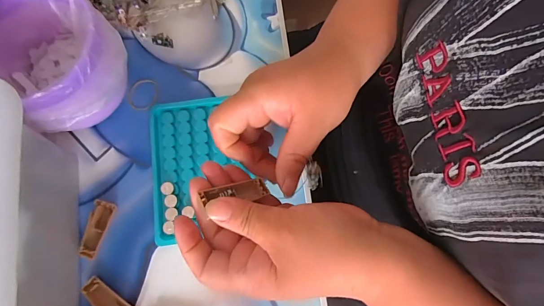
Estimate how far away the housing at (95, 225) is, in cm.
28.8
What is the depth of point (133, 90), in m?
0.319
